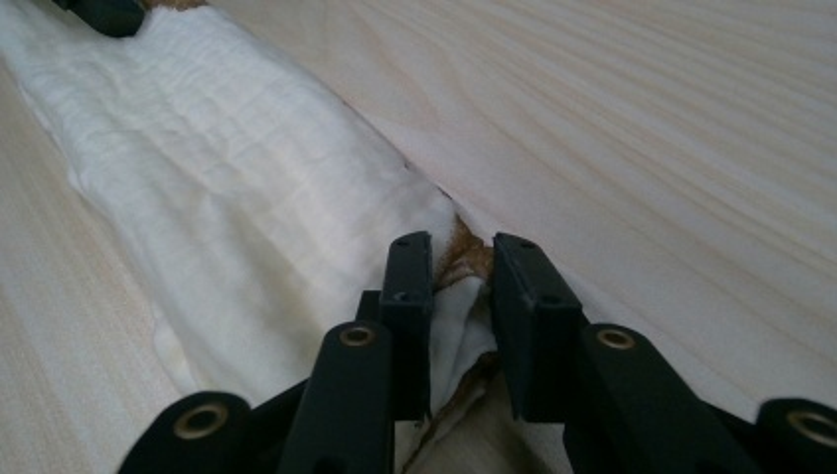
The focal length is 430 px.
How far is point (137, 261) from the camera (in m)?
0.10
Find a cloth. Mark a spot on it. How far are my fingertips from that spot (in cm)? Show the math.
Where the fingertips would meet: pixel (451, 261), depth ≈ 11.2 cm
Cloth: pixel (257, 196), depth ≈ 11.1 cm
Forward = object depth - fingertip depth = 11.1 - 11.2 = -0.1 cm
Right of the fingertips ≈ -5.0 cm
Down from the fingertips ≈ -1.7 cm
Distance = √(forward² + right² + down²) = √((-0.1)² + (-5.0)² + (-1.7)²) = 5.3 cm
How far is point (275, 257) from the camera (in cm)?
9.5
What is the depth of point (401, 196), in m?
0.10
